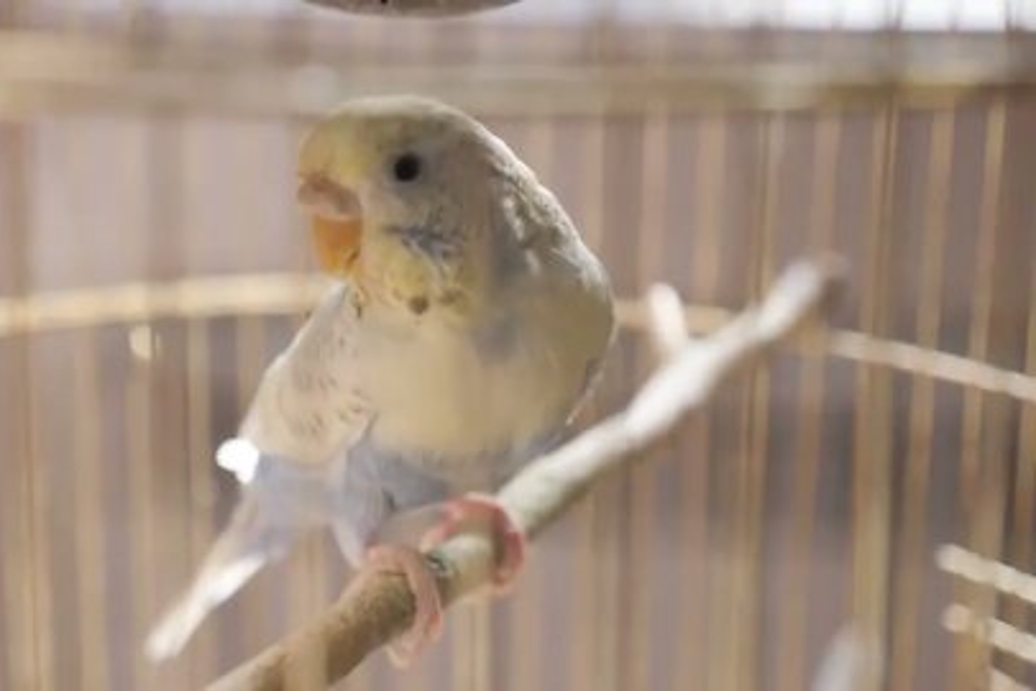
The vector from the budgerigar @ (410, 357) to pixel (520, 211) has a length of 0.038 meters.
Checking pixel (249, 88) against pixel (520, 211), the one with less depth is pixel (249, 88).
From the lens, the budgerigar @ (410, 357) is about 0.509 meters away.
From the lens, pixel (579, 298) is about 0.519 meters away.
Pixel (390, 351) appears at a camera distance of 0.510 meters.
